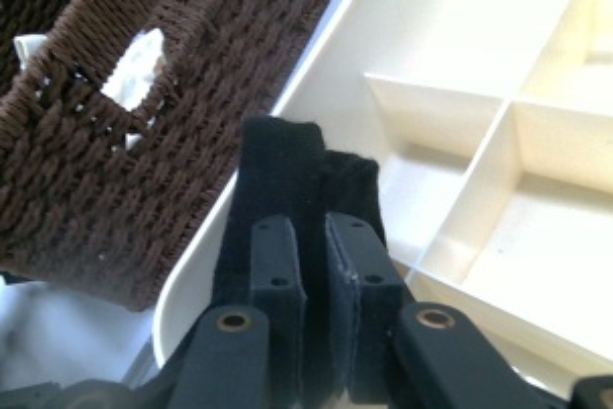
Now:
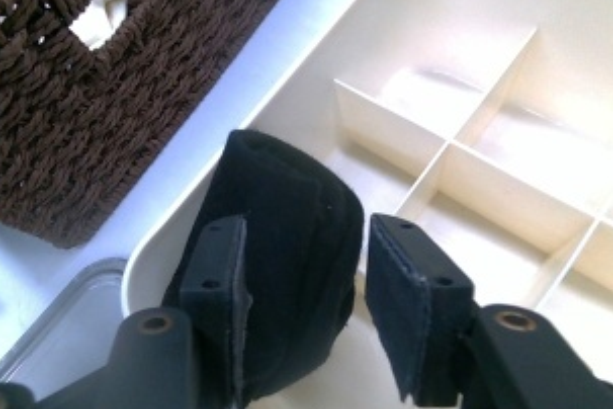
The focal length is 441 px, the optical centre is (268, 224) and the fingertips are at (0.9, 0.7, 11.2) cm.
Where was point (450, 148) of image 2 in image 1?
[514, 109]
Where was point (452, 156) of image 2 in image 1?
[521, 119]
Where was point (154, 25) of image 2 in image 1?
[186, 76]
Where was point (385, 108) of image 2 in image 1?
[427, 86]
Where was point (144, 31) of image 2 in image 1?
[177, 84]
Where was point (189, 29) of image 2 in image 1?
[223, 75]
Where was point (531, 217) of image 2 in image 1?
out of view
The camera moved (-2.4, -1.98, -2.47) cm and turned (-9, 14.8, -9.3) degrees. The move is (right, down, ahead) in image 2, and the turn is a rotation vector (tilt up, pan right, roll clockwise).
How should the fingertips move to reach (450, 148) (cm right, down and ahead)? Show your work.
In image 1: (514, 109)
Lens distortion: small
Without the rotation = (514, 109) rotated by (9, -14.8, 9.3) degrees = (408, 79)
Disparity in y = 79 − 148 = -69 px
Pixels from centre = 79 − 224 = -145 px
Depth = (focal length × move down − pixels from centre × move ahead) ÷ disparity = (441 × (-1.98) − (-145) × (-2.47)) ÷ (-69) = (-873.18 − 358.15) ÷ (-69) = -1231.33 ÷ (-69) = 17.8 cm
Right of the camera = (x − centre x) × depth ÷ focal length = (450 − 268) × 17.8 ÷ 441 = 7.3 cm
Down from the camera = (y − centre y) × depth ÷ focal length = (148 − 224) × 17.8 ÷ 441 = -3.1 cm
From the fingertips = (right, down, depth) − fingertips = (7.3, -3.1, 17.8) − (0.9, 0.7, 11.2) = (6.4, -3.8, 6.6) cm
If I closed now, would that point be between the fingertips? no
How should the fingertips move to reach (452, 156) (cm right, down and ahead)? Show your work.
In image 1: (521, 119)
Lens distortion: small
Without the rotation = (521, 119) rotated by (9, -14.8, 9.3) degrees = (411, 90)
Disparity in y = 90 − 156 = -66 px
Pixels from centre = 90 − 224 = -134 px
Depth = (focal length × move down − pixels from centre × move ahead) ÷ disparity = (441 × (-1.98) − (-134) × (-2.47)) ÷ (-66) = (-873.18 − 330.98) ÷ (-66) = -1204.16 ÷ (-66) = 18.2 cm
Right of the camera = (x − centre x) × depth ÷ focal length = (452 − 268) × 18.2 ÷ 441 = 7.6 cm
Down from the camera = (y − centre y) × depth ÷ focal length = (156 − 224) × 18.2 ÷ 441 = -2.8 cm
From the fingertips = (right, down, depth) − fingertips = (7.6, -2.8, 18.2) − (0.9, 0.7, 11.2) = (6.7, -3.5, 7.0) cm
If I closed now, would that point be between the fingertips? no
